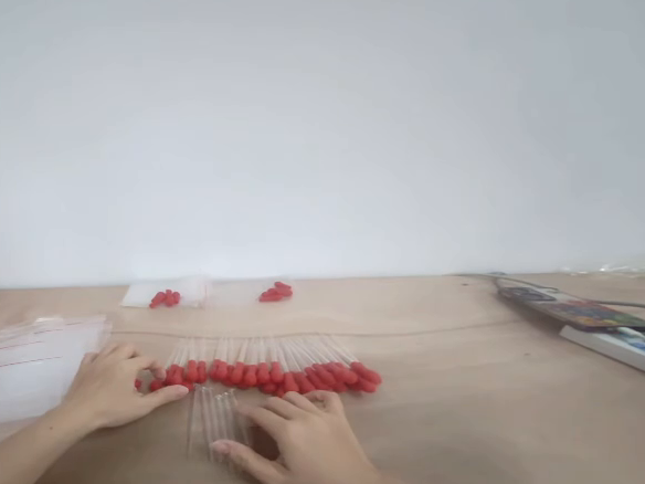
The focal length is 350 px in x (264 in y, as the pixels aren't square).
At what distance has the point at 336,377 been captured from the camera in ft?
1.189

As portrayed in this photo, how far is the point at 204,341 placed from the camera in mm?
432

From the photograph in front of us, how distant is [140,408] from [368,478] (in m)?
0.189

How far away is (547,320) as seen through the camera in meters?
0.628

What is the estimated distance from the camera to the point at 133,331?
0.431m

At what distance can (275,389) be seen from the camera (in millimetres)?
357

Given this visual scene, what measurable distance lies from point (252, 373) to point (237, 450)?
0.119 metres

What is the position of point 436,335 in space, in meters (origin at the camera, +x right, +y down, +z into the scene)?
(0.146, 0.172, 0.541)

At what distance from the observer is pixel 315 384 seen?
14.27 inches

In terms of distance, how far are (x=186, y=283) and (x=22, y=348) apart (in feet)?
0.981

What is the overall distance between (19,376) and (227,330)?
27.6 cm

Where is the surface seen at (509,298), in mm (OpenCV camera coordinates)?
(282, 129, 694)

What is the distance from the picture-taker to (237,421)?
304 millimetres

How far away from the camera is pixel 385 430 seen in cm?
33.8

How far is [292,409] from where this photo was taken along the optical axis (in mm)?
280

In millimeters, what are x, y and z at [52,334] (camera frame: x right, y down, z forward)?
(-366, 170, 385)
